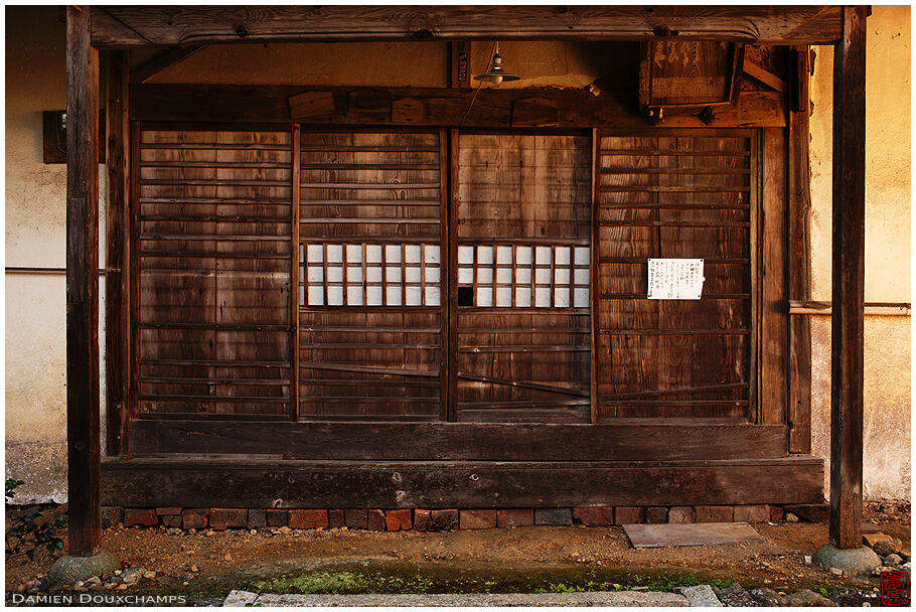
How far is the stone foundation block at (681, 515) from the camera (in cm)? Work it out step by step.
Edge pixels: (667, 515), (694, 515)
Physical size: about 22.1 cm
Size in the image = 694 - 667 = 27 px
Focal length: about 710 px
Distance = focal length * physical size / size in the image = 710 * 22.1 / 27 = 581.1 cm
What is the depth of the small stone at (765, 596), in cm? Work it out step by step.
Edge pixels: (751, 596), (783, 597)
Physical size: about 20.0 cm
Size in the image = sqrt((783 - 751)^2 + (597 - 596)^2) = 32 px
Distance = focal length * physical size / size in the image = 710 * 20.0 / 32 = 443.8 cm
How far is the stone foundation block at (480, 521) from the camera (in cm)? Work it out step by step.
Edge pixels: (459, 520), (496, 519)
Physical size: about 30.9 cm
Size in the image = sqrt((496 - 459)^2 + (520 - 519)^2) = 37 px
Distance = focal length * physical size / size in the image = 710 * 30.9 / 37 = 592.9 cm
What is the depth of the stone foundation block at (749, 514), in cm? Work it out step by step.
Edge pixels: (733, 514), (770, 514)
Physical size: about 30.7 cm
Size in the image = 770 - 733 = 37 px
Distance = focal length * physical size / size in the image = 710 * 30.7 / 37 = 589.1 cm
